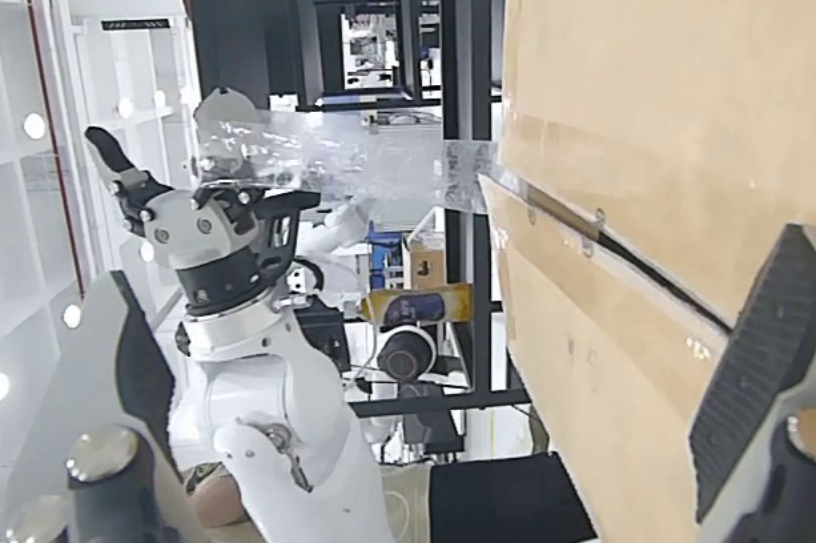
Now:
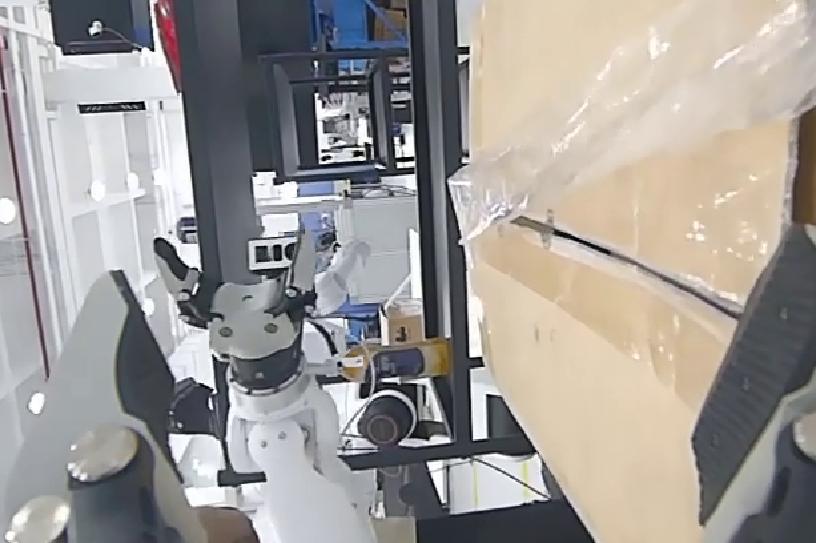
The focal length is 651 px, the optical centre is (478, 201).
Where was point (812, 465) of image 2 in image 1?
on the gripper
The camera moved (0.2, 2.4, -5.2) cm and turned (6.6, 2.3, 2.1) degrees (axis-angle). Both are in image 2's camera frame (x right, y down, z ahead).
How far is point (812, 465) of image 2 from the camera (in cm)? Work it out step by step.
Match in image 1: it moves with the camera, so can't triangulate
Depth: about 7.0 cm
